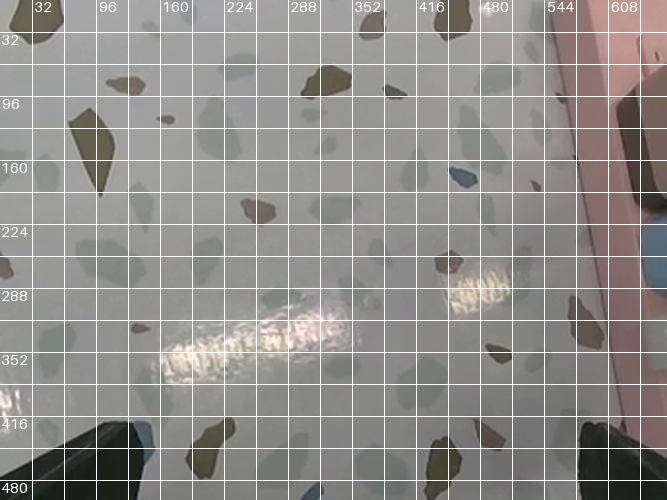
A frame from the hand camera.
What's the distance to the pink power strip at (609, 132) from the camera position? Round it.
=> 26 centimeters
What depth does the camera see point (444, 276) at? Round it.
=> 26 centimeters
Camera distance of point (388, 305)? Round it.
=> 25 centimeters
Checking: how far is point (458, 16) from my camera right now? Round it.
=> 28 centimeters
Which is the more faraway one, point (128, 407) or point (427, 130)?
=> Point (427, 130)
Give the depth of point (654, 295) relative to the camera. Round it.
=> 24 centimeters
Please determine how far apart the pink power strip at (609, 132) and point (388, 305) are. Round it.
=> 10 centimeters
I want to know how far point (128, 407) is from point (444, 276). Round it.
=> 11 centimeters
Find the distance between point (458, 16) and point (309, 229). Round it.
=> 10 centimeters
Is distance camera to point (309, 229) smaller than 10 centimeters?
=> No
